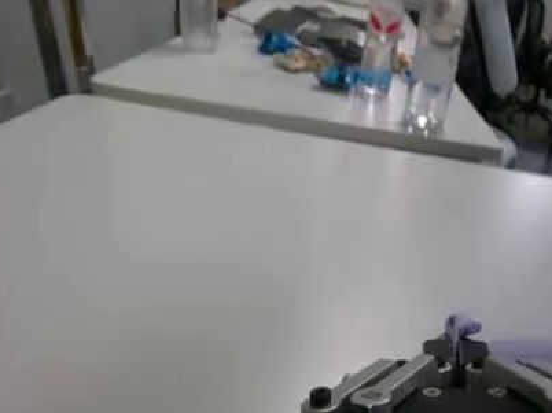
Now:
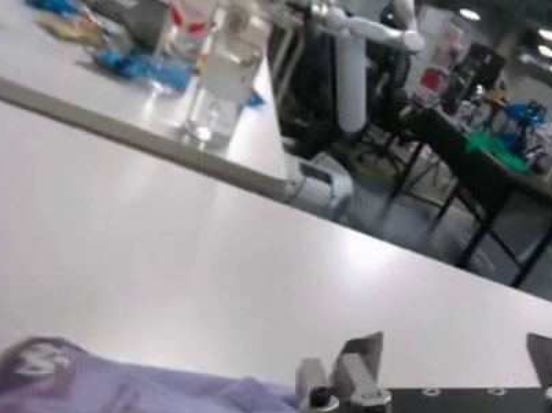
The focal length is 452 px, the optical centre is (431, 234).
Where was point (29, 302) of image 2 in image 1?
[389, 281]
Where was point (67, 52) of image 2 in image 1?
[300, 80]
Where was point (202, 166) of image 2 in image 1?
[431, 151]
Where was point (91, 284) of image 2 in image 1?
[417, 262]
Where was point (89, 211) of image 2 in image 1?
[384, 204]
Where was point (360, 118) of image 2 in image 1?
[513, 77]
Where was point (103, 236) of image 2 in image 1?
[404, 222]
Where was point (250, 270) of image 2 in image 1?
[519, 234]
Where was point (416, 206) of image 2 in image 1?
out of view
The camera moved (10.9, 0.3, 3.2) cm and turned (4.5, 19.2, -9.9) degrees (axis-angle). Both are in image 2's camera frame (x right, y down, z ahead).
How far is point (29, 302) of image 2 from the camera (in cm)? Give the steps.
In image 1: (389, 281)
Lens distortion: too large to triangulate
Estimated depth ~ 29.9 cm
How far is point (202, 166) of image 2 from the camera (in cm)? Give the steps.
In image 1: (431, 151)
Lens distortion: small
Corrected for the turn = (431, 151) rotated by (-4.5, -19.2, 9.9) degrees = (288, 172)
Parallax in x = 288 - 202 = 86 px
Pixels from centre = 288 - 431 = -143 px
Depth = (focal length * move right - pixels from centre * move ahead) / parallax = (452 * 10.9 - (-143) * 3.2) / 86 = (4926.8 - (-457.6)) / 86 = 5384.4 / 86 = 62.6 cm
